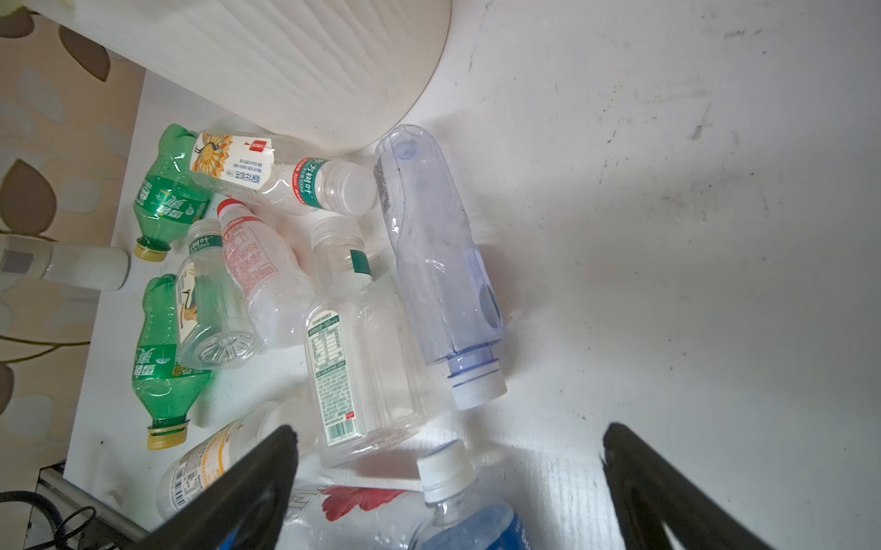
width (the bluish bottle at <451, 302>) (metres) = 0.05
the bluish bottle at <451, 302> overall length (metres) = 0.18
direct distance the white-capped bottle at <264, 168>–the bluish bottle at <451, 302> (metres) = 0.21
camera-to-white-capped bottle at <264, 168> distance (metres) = 0.26
